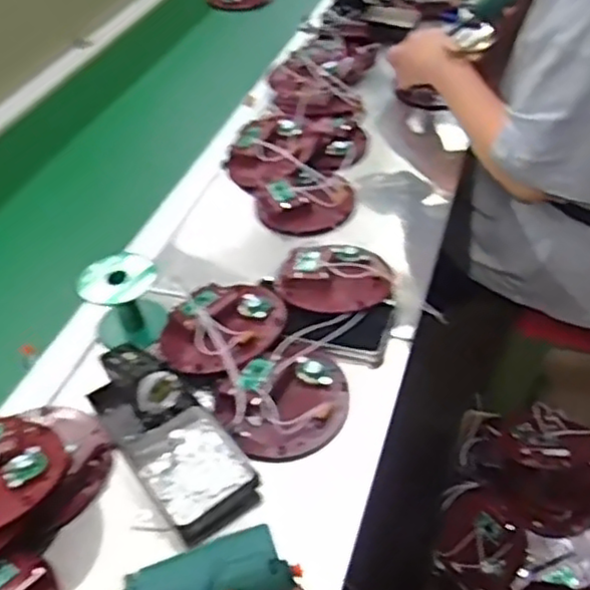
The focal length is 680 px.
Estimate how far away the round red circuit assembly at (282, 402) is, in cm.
61.0
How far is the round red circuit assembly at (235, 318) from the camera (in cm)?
65.3
